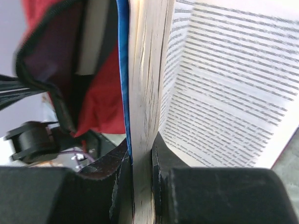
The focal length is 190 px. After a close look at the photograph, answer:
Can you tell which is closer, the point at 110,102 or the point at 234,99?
the point at 234,99

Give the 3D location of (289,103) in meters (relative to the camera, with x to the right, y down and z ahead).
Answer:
(0.130, -0.008, 0.175)

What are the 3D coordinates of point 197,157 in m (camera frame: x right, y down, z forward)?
(0.065, 0.061, 0.257)

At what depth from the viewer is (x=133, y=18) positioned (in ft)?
0.234

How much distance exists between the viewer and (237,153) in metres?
0.218

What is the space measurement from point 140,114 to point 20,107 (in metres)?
0.684

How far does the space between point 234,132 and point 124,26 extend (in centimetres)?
18.7

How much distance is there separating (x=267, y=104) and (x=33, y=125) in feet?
1.447

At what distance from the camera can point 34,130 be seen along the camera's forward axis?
0.417 metres

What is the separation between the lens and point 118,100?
0.928 ft

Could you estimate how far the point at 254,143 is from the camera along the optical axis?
0.668 feet

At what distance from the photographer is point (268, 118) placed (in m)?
0.190

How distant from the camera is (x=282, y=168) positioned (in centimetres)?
18.9

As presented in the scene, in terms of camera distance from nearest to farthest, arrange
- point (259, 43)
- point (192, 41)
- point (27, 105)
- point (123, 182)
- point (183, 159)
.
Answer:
1. point (123, 182)
2. point (259, 43)
3. point (192, 41)
4. point (183, 159)
5. point (27, 105)

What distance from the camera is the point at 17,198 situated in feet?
0.102

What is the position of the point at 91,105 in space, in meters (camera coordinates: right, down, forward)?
(-0.091, -0.010, 0.305)

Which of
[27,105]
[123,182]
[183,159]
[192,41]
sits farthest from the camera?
[27,105]

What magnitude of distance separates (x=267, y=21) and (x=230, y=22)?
3.4 centimetres

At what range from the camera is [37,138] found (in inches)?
16.19

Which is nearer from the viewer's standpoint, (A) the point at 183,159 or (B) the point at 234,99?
(B) the point at 234,99

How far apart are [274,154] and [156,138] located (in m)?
0.144

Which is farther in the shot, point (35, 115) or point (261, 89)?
point (35, 115)

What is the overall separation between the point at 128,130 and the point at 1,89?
17.1 centimetres
